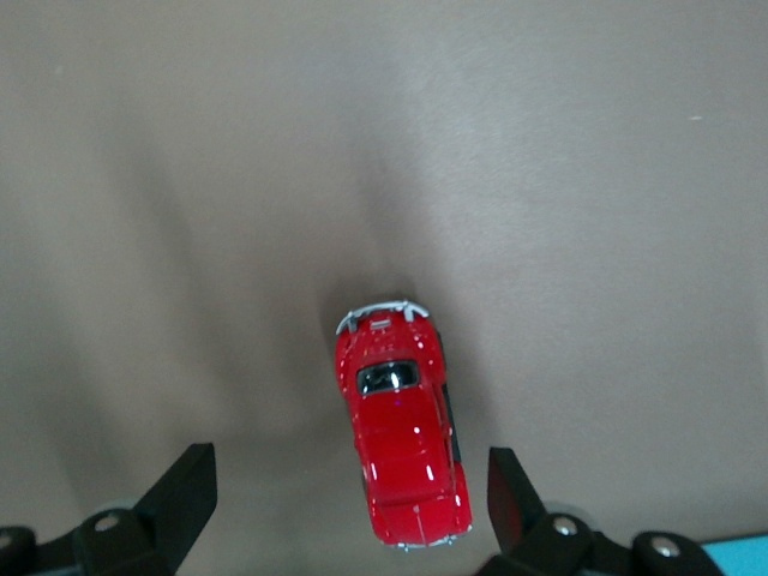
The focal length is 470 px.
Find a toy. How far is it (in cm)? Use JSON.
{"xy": [390, 363], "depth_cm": 17.3}
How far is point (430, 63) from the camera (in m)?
0.187
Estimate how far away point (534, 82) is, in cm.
18.8
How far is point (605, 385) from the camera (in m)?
0.211
